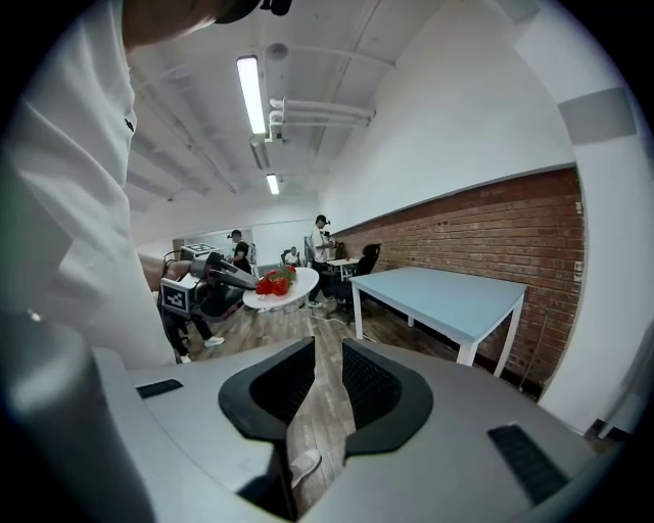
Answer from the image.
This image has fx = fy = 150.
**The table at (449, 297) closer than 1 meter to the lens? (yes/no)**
Yes

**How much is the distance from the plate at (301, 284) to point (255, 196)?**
5.50 meters

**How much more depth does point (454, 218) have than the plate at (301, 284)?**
0.77 meters

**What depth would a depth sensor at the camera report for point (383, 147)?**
1.58 meters

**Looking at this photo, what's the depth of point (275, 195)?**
4.85 meters

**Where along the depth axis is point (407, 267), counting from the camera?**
1.63 meters

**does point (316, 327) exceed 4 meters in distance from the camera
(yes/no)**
No

